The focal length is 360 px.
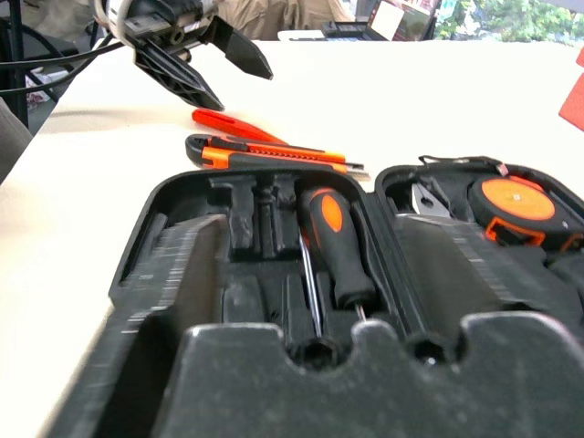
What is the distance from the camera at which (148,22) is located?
27.4 centimetres

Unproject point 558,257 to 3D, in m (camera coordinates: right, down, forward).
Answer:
(0.166, 0.024, 0.219)

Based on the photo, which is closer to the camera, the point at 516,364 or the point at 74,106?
the point at 516,364

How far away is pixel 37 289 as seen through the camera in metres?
0.21

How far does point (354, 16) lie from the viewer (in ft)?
3.82

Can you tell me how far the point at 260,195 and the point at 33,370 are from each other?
6.26 inches

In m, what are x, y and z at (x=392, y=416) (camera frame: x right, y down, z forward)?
(0.013, 0.025, 0.045)

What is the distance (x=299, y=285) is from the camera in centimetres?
19.7

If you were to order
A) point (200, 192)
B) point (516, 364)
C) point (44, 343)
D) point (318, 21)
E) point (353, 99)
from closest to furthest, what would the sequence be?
point (516, 364) → point (44, 343) → point (200, 192) → point (353, 99) → point (318, 21)

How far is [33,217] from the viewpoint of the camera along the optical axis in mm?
249

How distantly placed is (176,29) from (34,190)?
0.17 meters

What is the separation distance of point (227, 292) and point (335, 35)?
3.183 feet

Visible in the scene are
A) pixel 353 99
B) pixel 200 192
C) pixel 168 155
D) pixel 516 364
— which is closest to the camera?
pixel 516 364

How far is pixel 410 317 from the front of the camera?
17.9 cm

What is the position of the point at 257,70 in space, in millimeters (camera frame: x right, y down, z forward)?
(-27, -138, 339)

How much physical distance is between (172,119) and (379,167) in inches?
8.29

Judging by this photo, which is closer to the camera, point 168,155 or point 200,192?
point 200,192

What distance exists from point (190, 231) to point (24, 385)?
15.4 centimetres

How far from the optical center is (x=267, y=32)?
3.851ft

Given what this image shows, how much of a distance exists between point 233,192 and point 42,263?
0.411 ft

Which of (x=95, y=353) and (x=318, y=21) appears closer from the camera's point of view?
(x=95, y=353)

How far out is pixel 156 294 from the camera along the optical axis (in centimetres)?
6.8

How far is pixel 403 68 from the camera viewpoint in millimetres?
548
